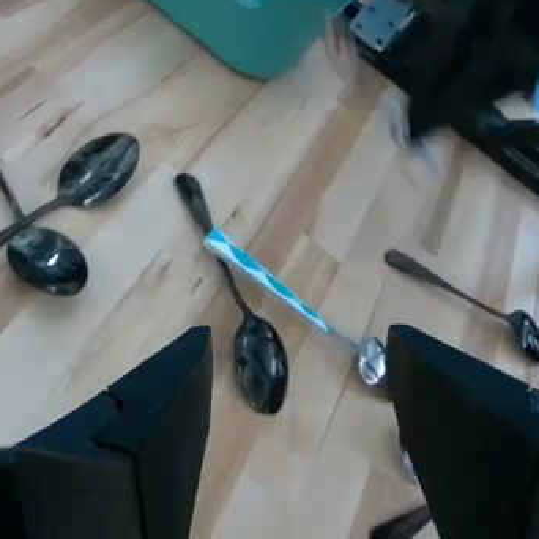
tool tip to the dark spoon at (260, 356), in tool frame 0.2 inches to the left, 5.2 inches down and 8.6 inches forward, relative to the hand.
